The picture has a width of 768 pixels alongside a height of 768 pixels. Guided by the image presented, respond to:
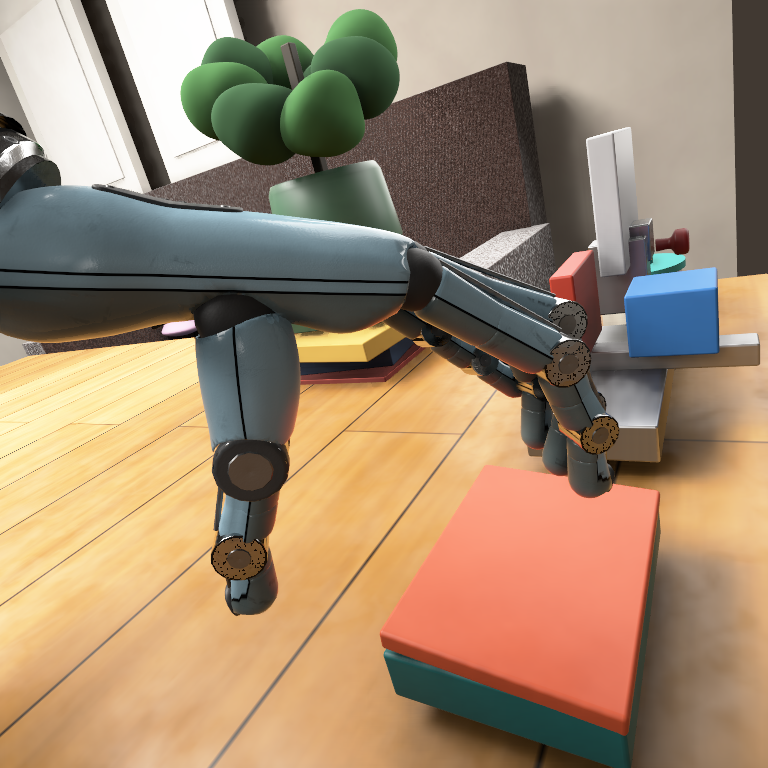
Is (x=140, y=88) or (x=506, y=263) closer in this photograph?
(x=506, y=263)

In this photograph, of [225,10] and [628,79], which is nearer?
[628,79]

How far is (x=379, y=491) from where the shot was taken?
1.446 feet

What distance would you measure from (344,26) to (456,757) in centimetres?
74.1

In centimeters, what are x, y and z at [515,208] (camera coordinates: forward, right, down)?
(153.9, 38.0, -50.8)

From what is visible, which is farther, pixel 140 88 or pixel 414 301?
pixel 140 88

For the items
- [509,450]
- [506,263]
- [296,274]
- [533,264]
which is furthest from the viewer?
[533,264]

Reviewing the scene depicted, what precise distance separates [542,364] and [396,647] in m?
0.14

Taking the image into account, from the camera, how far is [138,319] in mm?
146

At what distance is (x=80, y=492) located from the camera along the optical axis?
1.951 ft

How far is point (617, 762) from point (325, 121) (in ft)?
1.95

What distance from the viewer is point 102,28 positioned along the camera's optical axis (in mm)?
2359

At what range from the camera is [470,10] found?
164.2cm

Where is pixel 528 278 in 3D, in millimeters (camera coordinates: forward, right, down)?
(1340, 364, -266)

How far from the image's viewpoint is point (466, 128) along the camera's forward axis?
1513 millimetres

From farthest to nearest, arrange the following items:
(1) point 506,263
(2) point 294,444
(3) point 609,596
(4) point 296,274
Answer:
(1) point 506,263 → (2) point 294,444 → (3) point 609,596 → (4) point 296,274

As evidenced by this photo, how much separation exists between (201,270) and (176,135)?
2.29m

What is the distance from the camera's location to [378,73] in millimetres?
609

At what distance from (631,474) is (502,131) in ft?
4.40

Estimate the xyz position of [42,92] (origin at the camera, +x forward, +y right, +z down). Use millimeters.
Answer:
(2345, -1506, -1285)

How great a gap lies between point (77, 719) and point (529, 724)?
0.25 meters

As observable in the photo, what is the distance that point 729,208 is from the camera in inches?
60.33

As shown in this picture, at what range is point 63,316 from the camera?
13.8cm
